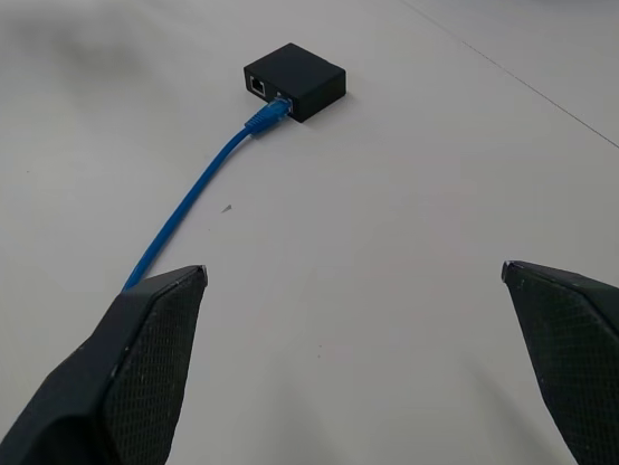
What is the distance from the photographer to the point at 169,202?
23.9cm

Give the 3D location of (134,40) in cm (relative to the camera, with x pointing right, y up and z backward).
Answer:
(-13.7, 15.1, -34.5)

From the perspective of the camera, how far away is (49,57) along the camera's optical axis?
333 millimetres

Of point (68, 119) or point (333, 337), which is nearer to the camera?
point (333, 337)

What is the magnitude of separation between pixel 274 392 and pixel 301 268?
6.6 centimetres

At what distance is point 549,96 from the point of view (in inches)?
11.67

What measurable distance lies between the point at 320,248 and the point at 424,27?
0.24m

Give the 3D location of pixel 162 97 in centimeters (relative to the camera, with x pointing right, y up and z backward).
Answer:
(-10.0, 9.1, -29.9)

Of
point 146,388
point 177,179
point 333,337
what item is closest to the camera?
point 146,388

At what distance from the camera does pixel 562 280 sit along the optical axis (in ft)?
0.27

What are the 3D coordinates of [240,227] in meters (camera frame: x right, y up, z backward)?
(-0.035, 0.003, -0.228)

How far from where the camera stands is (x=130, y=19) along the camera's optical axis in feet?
1.20

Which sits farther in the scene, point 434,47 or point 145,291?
point 434,47

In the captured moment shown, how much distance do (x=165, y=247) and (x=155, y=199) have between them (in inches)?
1.38

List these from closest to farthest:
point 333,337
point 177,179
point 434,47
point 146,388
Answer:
point 146,388 < point 333,337 < point 177,179 < point 434,47

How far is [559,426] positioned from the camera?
0.08m

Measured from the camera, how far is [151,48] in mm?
337

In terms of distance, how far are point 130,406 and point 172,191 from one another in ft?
0.64

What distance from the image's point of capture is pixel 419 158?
0.26 m

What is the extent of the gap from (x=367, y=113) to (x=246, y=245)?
0.412 ft

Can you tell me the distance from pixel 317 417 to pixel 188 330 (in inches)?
3.36

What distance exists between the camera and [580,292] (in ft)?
0.25
